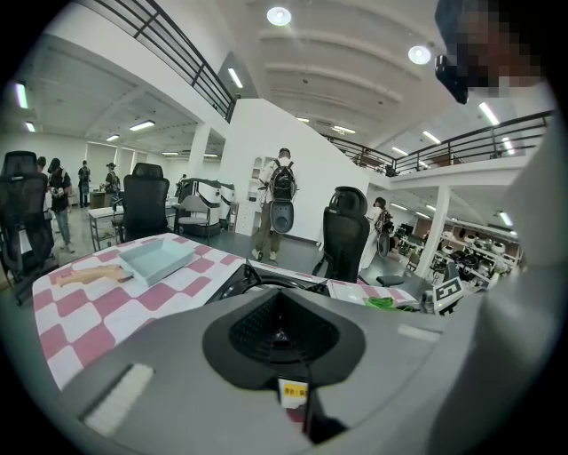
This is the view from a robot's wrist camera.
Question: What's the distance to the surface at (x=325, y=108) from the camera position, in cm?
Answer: Looks like 454.6 centimetres.

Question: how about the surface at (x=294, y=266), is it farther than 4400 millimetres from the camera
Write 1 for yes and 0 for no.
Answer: 0

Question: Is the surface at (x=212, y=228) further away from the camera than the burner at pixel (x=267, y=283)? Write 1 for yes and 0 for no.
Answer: 1

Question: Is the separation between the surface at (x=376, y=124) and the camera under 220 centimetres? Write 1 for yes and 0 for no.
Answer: 0

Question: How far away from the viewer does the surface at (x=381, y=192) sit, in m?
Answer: Depth: 4.173 metres.

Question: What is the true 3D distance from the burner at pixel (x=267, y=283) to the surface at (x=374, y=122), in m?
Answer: I get 7.253 metres.

